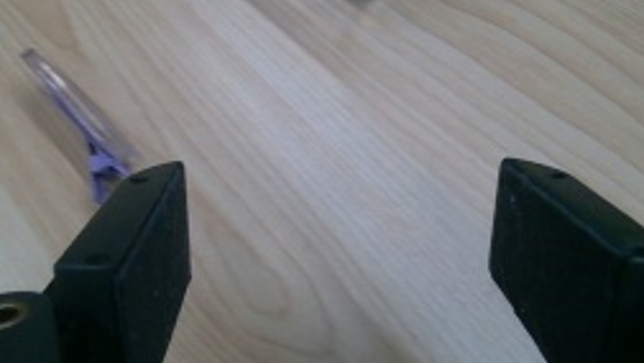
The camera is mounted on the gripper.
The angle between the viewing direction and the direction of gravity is 29 degrees.
